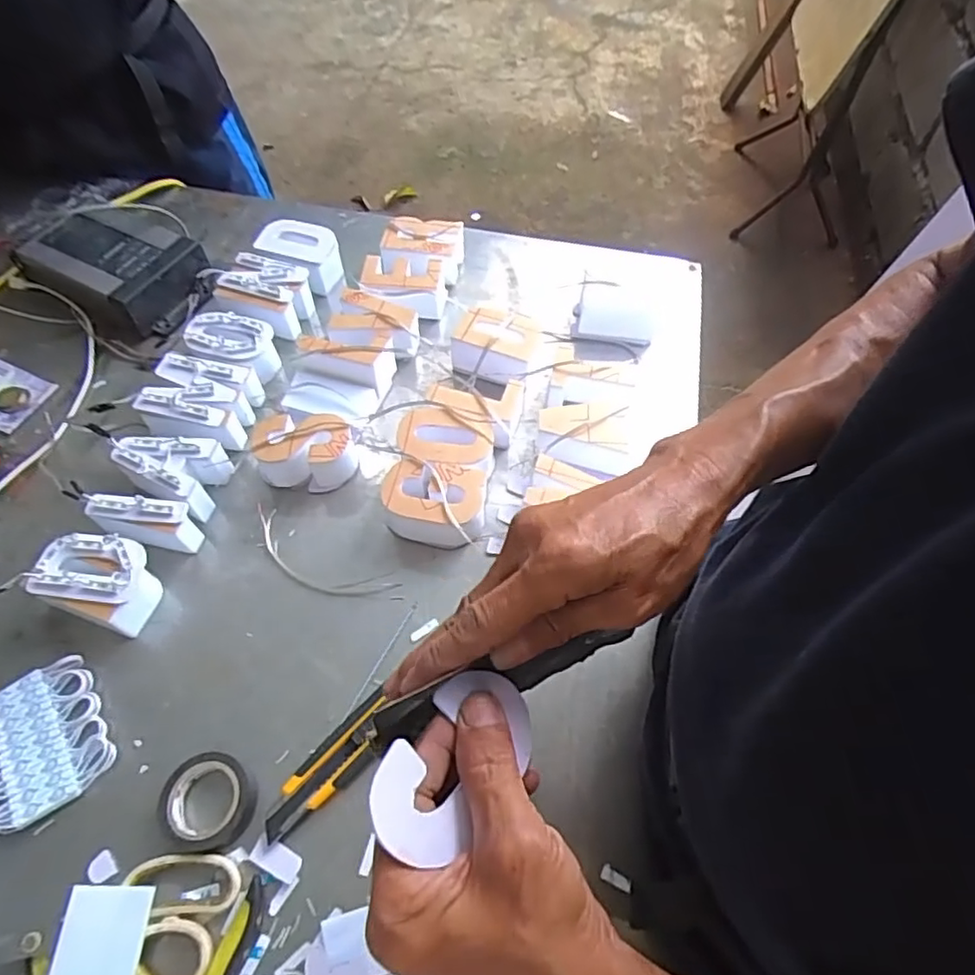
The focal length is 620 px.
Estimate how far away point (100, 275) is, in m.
0.649
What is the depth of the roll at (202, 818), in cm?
42.6
